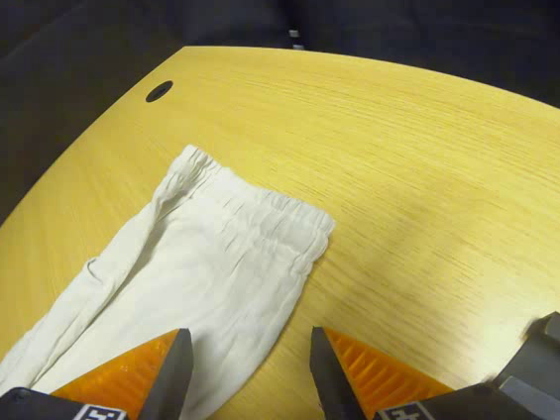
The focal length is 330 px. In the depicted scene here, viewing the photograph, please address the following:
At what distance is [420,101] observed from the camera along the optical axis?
0.824 ft

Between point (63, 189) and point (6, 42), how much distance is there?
307 millimetres

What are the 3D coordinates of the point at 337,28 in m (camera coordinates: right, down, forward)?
(0.140, -0.454, 0.591)

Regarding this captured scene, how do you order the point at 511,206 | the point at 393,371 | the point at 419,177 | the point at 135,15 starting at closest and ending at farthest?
the point at 393,371 < the point at 511,206 < the point at 419,177 < the point at 135,15

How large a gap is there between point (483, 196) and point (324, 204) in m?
0.12

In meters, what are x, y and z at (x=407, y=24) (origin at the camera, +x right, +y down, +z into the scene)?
(0.274, -0.421, 0.504)

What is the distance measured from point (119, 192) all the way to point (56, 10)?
1.288 ft

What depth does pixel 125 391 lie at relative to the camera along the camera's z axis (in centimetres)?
8.1

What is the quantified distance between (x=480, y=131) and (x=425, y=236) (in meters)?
0.11

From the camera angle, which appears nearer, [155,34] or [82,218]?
[82,218]

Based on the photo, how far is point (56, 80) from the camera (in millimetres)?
406

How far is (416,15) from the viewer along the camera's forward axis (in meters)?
0.48

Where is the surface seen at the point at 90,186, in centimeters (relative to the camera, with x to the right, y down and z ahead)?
(-25.6, -3.4, 37.5)

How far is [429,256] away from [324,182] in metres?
0.10

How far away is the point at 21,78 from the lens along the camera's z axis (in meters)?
0.35

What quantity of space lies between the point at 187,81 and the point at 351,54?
41.0 cm

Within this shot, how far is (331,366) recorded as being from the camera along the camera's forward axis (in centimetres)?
11.2

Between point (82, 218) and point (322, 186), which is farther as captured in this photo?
point (82, 218)

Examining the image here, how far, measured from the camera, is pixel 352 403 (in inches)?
3.26

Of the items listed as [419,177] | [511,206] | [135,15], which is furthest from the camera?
[135,15]

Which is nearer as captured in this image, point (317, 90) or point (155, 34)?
point (317, 90)

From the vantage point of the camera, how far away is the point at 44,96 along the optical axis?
40.2 centimetres

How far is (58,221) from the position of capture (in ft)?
1.18
